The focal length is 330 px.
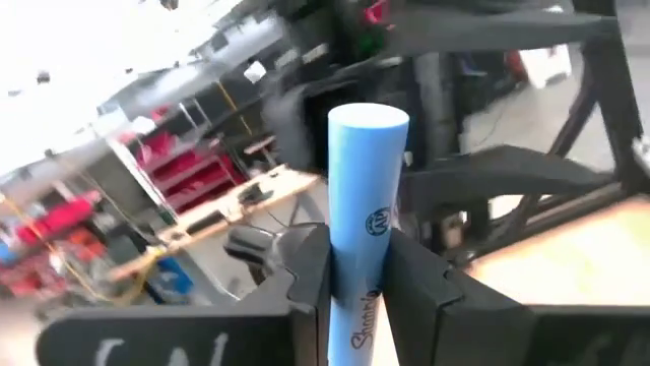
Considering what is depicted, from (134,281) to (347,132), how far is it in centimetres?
306.9

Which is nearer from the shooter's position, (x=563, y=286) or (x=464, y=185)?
(x=464, y=185)

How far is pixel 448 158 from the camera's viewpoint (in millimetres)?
174

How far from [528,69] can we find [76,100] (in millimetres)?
4967

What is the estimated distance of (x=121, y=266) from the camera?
2.45 meters

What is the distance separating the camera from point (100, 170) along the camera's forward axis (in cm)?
413.5

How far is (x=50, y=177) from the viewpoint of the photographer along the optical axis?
3.71 m

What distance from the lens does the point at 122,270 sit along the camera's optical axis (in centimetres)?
240.0

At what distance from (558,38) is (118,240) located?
2.79 meters

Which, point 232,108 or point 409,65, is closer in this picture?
point 409,65

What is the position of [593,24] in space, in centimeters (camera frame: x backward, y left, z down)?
(-10.0, -8.2, -5.0)

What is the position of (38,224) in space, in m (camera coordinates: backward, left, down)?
(-2.350, 2.093, 0.275)

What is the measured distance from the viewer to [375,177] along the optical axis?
0.07m

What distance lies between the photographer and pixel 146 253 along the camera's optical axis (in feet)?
7.83

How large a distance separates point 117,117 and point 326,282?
509.3cm

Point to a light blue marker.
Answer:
(366, 193)

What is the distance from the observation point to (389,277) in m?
0.09

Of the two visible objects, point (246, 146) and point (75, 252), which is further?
point (246, 146)
